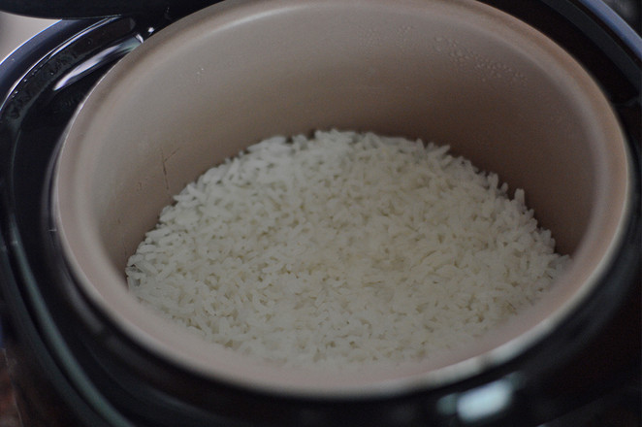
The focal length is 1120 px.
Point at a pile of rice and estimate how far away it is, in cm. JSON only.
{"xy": [343, 251], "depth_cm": 45.4}
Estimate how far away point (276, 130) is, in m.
0.495
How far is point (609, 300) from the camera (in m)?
0.363
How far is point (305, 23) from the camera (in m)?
0.456
